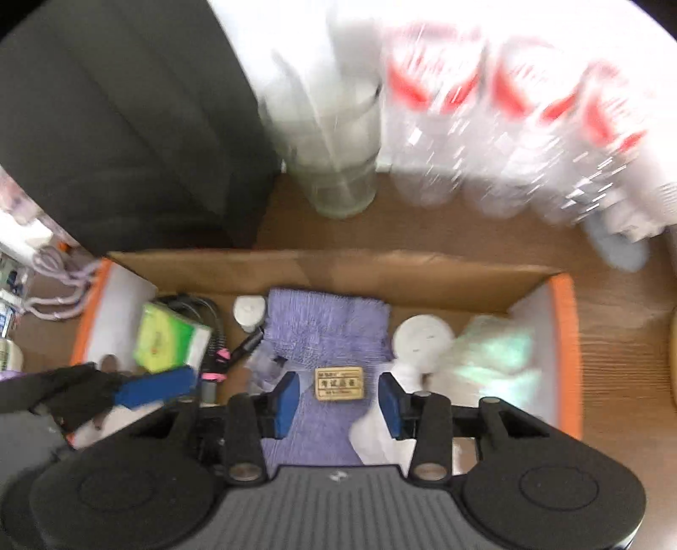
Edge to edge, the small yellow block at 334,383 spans 0.9 inches.
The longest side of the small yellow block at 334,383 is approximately 1.3 inches.
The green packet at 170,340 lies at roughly 8.3 inches from the camera.
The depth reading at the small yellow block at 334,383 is 8.1 inches.
